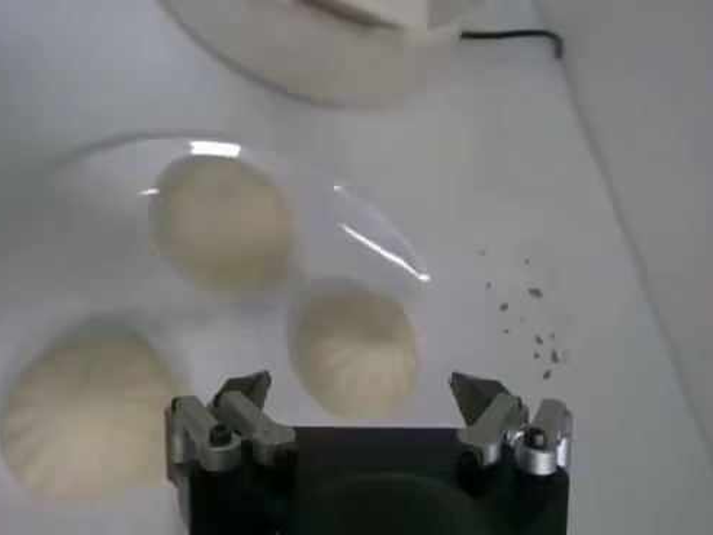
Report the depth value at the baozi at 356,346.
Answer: I'd estimate 30.0 centimetres.
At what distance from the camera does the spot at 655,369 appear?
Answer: It's 44.8 centimetres away.
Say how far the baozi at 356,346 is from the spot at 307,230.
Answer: ~9.0 centimetres
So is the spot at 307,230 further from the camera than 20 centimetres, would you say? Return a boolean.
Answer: true
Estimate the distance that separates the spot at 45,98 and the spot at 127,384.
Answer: 20.8 centimetres or so.
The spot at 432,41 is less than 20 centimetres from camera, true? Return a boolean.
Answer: false
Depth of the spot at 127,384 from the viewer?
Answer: Depth: 22.2 centimetres.
